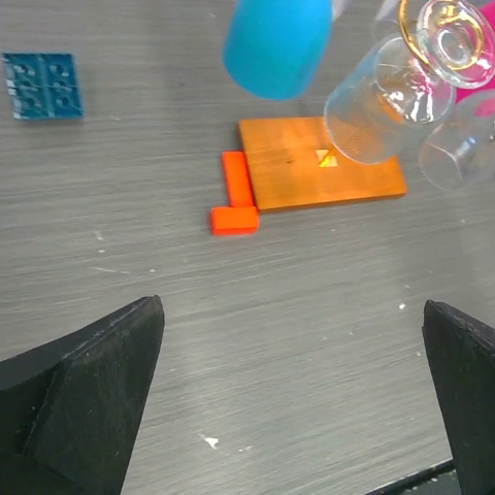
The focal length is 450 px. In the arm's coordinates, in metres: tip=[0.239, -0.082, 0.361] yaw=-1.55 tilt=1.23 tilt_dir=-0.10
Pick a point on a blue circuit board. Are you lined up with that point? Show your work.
Blue circuit board: pixel (39, 72)
Spot straight below the gripper: (184, 371)
Error right in the picture ~ -0.174 m
Error up in the picture ~ 0.289 m
Picture right, in the arm's axes = (cos(yaw), sin(yaw)) = (cos(-1.55), sin(-1.55)) = (0.021, -1.000)
Picture up, in the arm's axes = (-sin(yaw), cos(yaw)) = (1.000, 0.021)
Move = error right * picture right + error up * picture up = -0.174 * (0.021, -1.000) + 0.289 * (1.000, 0.021) = (0.285, 0.180) m
Goal = tip + move = (0.239, -0.082) + (0.285, 0.180) = (0.524, 0.098) m
Length of the move = sqrt(0.285**2 + 0.180**2) = 0.337 m
Lined up (within 0.02 m)? 0.337 >= 0.02, so no
